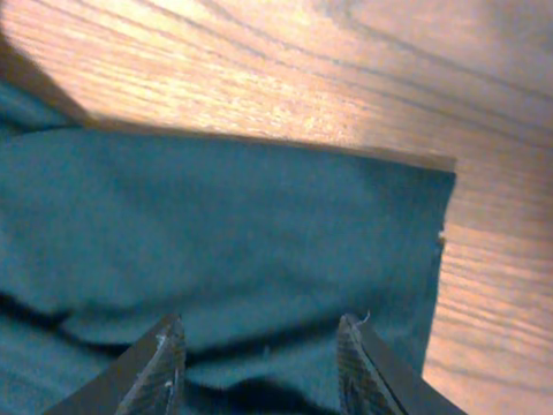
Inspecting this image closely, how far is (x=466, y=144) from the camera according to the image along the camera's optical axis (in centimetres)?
23.2

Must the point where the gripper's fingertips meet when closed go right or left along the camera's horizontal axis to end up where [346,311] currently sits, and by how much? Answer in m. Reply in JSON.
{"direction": "right", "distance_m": 0.047}

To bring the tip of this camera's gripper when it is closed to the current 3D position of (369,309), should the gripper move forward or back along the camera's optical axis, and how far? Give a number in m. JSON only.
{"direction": "forward", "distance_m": 0.136}

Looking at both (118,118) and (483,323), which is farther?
(118,118)

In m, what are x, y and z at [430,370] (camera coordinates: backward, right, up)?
(-0.228, 0.092, -0.098)

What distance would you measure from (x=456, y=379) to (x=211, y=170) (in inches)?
7.79

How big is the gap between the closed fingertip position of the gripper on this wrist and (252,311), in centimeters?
14.6

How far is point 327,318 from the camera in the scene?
23.3 cm

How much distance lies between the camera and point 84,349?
23.2 cm

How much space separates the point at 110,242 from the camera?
0.808 ft

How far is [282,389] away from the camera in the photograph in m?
0.233

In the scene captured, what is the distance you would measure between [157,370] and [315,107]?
7.83 inches

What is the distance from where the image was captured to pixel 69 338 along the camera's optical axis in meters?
0.236

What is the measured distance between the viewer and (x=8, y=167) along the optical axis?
0.812 ft

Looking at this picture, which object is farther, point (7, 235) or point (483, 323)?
point (7, 235)

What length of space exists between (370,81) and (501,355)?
0.183 m

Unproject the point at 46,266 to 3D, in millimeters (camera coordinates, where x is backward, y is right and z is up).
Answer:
(-247, -156, -40)

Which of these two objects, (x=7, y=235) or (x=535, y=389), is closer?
(x=535, y=389)

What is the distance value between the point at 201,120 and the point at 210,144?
0.70 inches

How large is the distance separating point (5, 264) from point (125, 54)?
0.167m

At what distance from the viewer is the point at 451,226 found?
23.0 cm

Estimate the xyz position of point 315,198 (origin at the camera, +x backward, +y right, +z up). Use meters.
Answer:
(-0.238, 0.024, 0.006)

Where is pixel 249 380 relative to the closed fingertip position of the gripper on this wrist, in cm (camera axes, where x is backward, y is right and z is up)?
(-13.8, -1.3, -7.4)

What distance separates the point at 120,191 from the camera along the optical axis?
248 millimetres

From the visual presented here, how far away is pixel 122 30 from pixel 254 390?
255 mm
